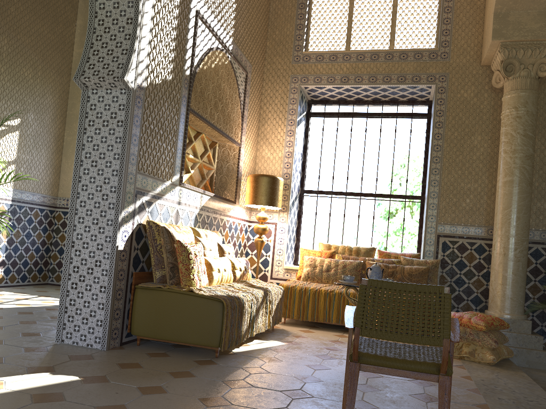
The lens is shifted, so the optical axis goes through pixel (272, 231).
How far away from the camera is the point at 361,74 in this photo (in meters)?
9.96

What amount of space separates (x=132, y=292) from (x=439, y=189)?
6.38 meters

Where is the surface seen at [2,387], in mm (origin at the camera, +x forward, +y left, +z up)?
(3942, 2255, -1313)

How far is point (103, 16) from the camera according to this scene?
576 cm

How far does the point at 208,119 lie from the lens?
25.7 ft

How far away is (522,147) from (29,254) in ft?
34.8

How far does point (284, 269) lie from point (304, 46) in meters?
4.94

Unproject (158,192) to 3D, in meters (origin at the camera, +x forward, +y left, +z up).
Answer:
(6.42, 1.56, 0.52)

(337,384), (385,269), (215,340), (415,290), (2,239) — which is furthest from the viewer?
(2,239)

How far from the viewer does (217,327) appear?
555 centimetres

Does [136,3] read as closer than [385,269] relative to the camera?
Yes

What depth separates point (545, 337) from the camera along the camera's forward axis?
8.77m

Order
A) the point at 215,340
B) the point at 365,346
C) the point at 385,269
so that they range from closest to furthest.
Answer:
the point at 365,346
the point at 215,340
the point at 385,269

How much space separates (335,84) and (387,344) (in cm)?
740

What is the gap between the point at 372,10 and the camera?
33.7 ft

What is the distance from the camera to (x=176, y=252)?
604 cm

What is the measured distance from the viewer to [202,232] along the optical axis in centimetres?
742

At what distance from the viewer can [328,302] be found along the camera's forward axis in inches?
334

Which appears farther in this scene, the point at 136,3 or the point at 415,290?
the point at 136,3

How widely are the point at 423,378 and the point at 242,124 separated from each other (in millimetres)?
7005

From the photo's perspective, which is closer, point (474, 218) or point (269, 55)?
point (474, 218)

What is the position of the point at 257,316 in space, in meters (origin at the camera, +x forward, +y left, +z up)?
(6.70, 0.22, -1.21)

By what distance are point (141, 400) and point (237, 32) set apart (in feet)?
23.2
